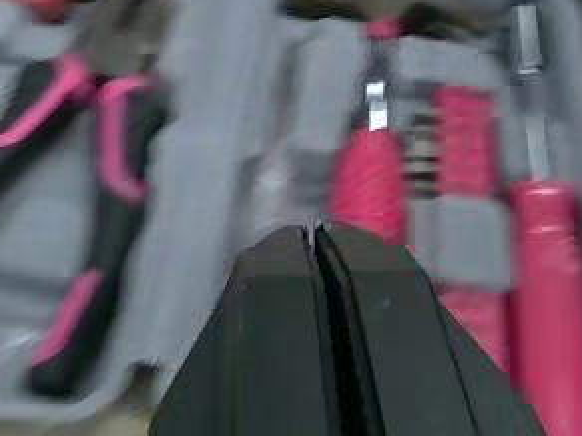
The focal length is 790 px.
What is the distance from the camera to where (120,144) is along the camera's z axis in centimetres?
22.2

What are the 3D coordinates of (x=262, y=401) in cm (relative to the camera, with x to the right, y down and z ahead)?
(-0.2, 1.4, 6.2)

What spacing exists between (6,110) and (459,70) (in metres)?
0.15

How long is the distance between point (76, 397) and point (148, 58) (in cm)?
11.3

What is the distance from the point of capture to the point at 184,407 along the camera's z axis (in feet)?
0.22

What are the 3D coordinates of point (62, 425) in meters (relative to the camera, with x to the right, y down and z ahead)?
(-0.052, 0.047, 0.178)

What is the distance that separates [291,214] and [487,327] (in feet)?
0.20

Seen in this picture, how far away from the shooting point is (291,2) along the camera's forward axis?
27.5cm

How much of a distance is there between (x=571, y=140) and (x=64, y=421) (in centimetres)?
17.9

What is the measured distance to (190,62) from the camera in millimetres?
248

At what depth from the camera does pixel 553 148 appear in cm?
25.8

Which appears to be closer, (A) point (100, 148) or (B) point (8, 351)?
(B) point (8, 351)

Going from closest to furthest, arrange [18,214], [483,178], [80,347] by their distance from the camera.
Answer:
1. [80,347]
2. [18,214]
3. [483,178]

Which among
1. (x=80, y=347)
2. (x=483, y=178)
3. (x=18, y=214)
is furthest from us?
(x=483, y=178)

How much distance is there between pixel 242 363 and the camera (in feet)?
0.21

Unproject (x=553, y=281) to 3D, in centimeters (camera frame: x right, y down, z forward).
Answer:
(7.2, 1.7, 22.0)

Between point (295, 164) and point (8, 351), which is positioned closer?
point (8, 351)

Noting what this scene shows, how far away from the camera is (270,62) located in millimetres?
253

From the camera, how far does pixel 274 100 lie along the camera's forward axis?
0.24 m

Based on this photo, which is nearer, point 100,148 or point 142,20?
point 100,148

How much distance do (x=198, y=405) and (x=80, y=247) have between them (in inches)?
5.88

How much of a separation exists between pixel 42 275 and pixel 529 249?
0.441ft

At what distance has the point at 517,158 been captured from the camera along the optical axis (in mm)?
250
